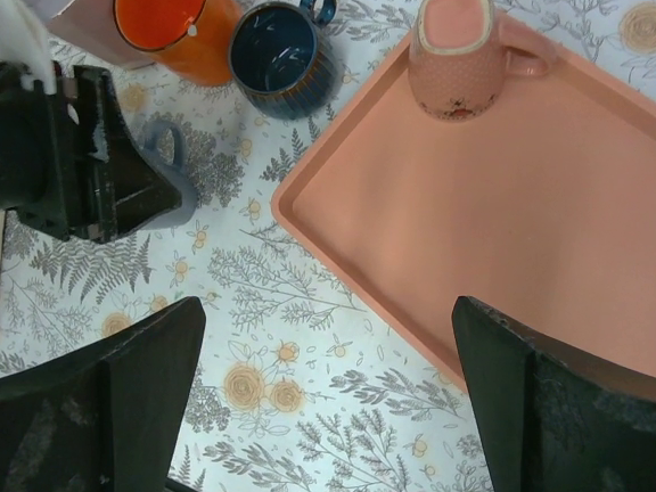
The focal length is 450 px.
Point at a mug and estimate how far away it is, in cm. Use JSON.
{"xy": [468, 44], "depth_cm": 25.9}
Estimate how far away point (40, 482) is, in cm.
6.8
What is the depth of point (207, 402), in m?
0.413
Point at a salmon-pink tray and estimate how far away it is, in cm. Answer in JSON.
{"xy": [542, 207], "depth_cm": 32.6}
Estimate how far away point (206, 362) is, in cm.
41.5
